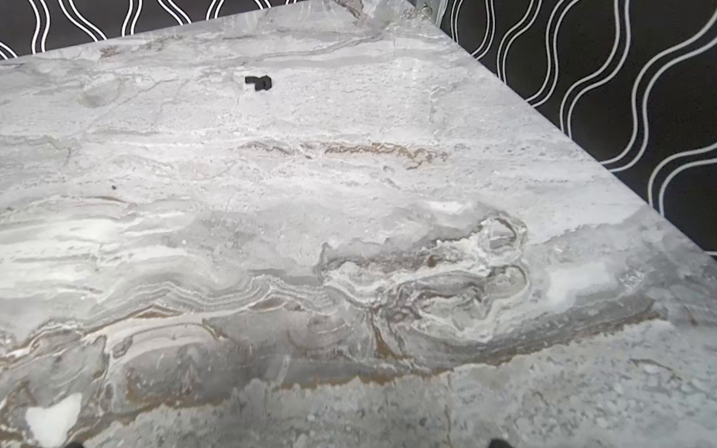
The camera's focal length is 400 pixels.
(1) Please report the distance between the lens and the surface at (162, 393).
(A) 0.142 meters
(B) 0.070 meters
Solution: (A) 0.142 meters
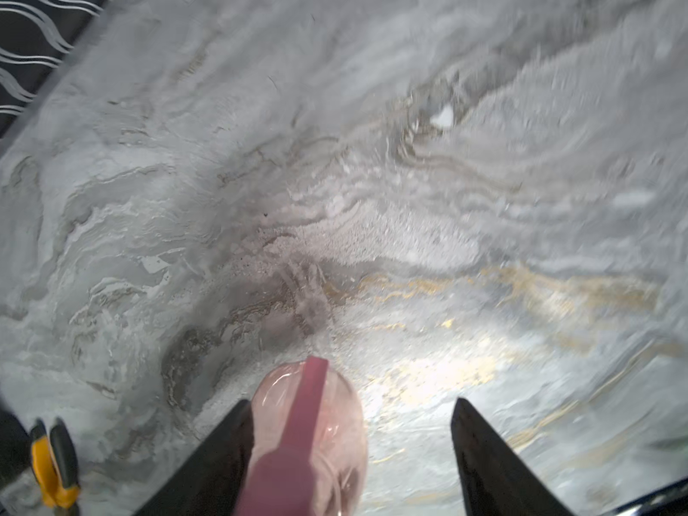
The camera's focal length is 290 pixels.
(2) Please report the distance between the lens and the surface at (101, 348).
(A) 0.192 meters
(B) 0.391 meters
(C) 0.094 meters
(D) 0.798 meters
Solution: (B) 0.391 meters
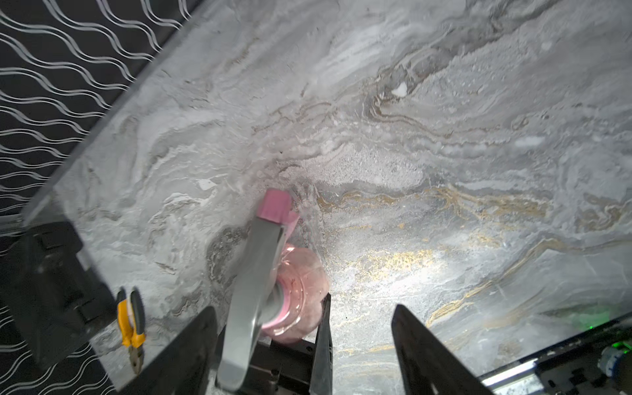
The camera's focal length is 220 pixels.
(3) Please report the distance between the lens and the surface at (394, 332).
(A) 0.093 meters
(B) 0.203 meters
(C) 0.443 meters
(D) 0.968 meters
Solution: (A) 0.093 meters
